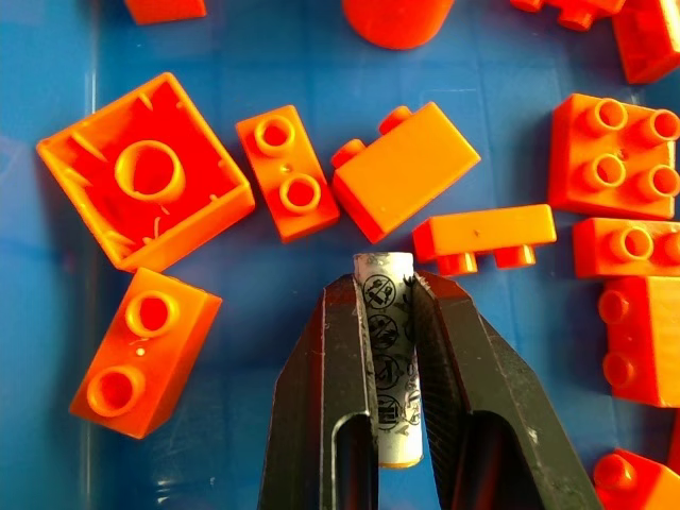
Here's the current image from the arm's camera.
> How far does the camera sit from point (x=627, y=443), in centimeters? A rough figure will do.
11cm
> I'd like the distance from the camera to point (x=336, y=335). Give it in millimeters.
73mm
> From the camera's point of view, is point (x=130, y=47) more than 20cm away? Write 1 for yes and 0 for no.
0
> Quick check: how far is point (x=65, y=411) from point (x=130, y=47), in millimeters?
92mm
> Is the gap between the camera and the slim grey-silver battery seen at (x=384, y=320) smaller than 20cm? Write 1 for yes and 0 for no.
1
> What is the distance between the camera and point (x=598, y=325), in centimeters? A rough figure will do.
11cm
